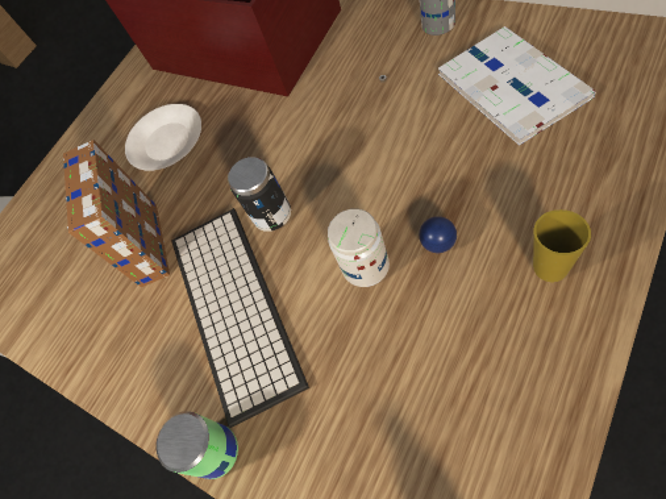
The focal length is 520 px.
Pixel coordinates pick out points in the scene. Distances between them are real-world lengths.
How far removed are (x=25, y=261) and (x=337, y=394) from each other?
694 mm

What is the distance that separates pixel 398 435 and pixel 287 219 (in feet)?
1.29

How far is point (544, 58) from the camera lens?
3.077 feet

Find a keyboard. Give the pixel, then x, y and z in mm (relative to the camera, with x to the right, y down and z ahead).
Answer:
(237, 319), at (-154, 112, 832)

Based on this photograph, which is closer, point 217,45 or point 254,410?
point 254,410

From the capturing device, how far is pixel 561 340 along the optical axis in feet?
2.40

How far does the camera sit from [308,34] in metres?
1.06

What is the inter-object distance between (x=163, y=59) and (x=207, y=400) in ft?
2.51

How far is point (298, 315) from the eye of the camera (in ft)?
2.73

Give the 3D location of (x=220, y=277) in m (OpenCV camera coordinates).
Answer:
(-0.192, 0.047, 0.878)

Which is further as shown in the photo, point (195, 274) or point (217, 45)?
point (217, 45)

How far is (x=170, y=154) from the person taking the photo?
1051mm

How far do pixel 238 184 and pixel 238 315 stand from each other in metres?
0.21

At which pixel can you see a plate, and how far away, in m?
(162, 137), 1.080 m

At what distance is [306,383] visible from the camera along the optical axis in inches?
30.11

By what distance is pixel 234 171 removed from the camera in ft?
2.71

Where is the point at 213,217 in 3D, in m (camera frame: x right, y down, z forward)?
(-0.222, -0.059, 0.957)

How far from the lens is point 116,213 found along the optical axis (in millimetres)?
794

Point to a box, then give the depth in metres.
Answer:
(113, 215), 0.782 metres

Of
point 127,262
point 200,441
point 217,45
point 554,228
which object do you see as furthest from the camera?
point 217,45
